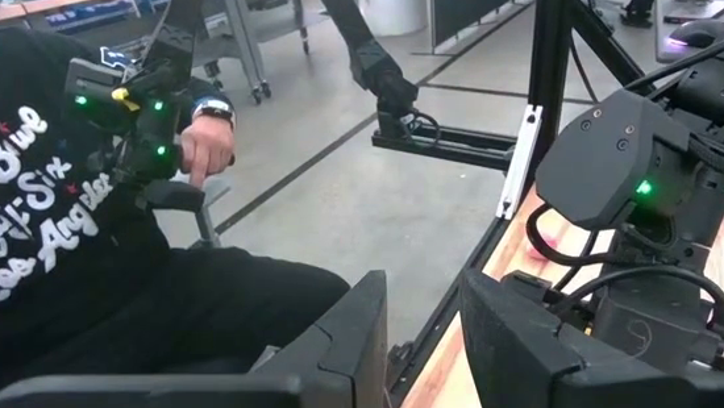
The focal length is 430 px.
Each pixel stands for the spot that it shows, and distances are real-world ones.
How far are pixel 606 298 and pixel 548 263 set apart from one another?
231mm

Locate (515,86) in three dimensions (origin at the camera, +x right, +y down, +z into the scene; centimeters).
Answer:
(110.5, -84.7, 302.4)

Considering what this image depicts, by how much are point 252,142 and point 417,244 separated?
1554 millimetres

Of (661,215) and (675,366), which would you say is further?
(661,215)

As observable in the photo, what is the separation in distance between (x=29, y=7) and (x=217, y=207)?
144.0 cm

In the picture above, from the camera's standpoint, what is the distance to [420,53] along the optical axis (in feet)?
13.040

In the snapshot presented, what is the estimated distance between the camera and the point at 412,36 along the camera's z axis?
4.407 m

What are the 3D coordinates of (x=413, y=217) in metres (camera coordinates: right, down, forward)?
(0.241, 0.063, 1.952)

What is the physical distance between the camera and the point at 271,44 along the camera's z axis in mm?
4887

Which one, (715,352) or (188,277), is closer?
(715,352)

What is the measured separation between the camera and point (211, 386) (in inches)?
1.38

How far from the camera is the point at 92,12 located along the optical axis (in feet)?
9.572

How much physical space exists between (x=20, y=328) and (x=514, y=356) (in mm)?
750

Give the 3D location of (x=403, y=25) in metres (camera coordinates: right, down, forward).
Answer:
(0.424, -1.800, 4.310)

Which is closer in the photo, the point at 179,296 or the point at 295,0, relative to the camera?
the point at 179,296

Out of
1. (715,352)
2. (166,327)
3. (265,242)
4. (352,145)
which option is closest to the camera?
(715,352)

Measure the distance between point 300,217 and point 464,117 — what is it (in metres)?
1.299

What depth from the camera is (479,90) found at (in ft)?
9.987

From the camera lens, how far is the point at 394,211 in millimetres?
2022

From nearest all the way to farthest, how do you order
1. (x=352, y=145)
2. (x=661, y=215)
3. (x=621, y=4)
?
(x=661, y=215), (x=352, y=145), (x=621, y=4)

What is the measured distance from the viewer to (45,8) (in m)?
2.352

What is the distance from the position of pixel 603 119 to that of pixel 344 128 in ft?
8.792

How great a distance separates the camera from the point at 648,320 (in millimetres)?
219
